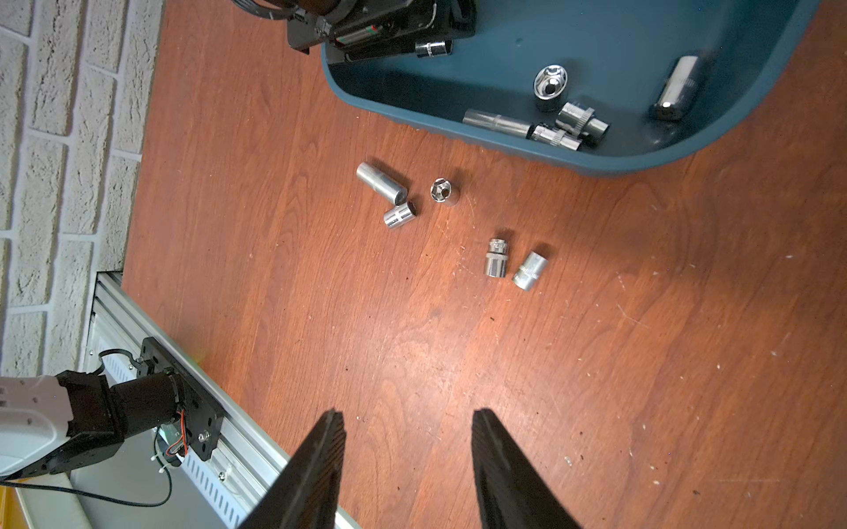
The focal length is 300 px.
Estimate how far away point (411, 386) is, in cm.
25.2
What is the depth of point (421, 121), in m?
0.177
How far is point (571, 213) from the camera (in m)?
0.198
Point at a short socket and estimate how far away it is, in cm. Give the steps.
Location: (527, 274)
Edge pixels: (519, 287), (540, 255)
Span in pixels = sqrt((540 - 519)**2 + (287 - 255)**2) = 38 px
Real span ~ 2.4 cm
Depth = focal length * real span / span in pixels = 300 * 2.4 / 38 = 18.9 cm
